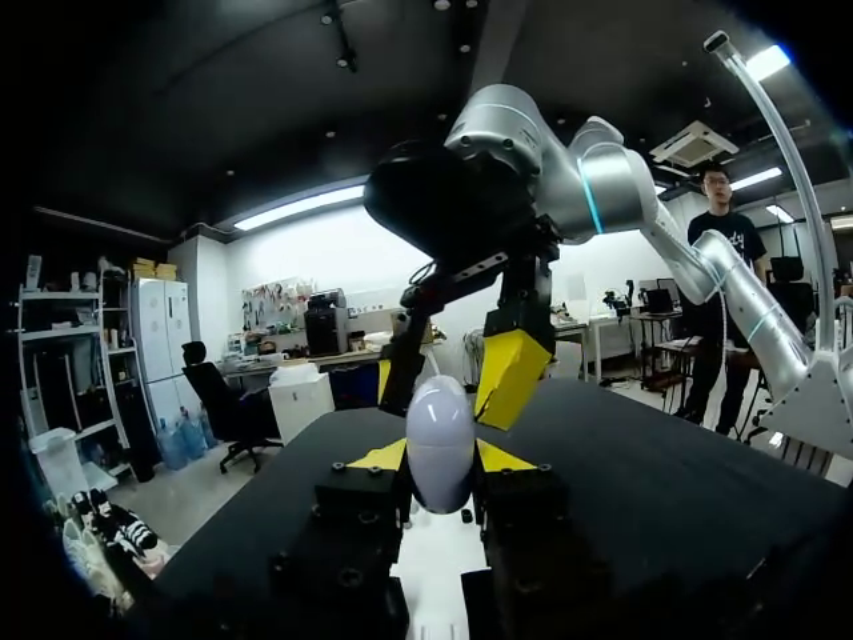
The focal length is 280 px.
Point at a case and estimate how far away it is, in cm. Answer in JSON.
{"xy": [440, 438], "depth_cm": 8.7}
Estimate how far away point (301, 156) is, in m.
2.471
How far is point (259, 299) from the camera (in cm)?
302.6
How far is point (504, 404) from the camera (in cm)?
10.8
